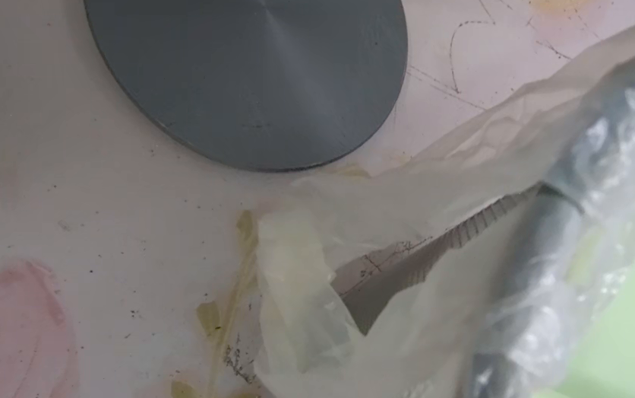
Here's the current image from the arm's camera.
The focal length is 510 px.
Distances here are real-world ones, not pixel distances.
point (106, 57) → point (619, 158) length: 12 inches
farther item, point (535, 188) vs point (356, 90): Point (356, 90)
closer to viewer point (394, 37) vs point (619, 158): Point (619, 158)
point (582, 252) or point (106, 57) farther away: Point (106, 57)
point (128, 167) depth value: 13 inches
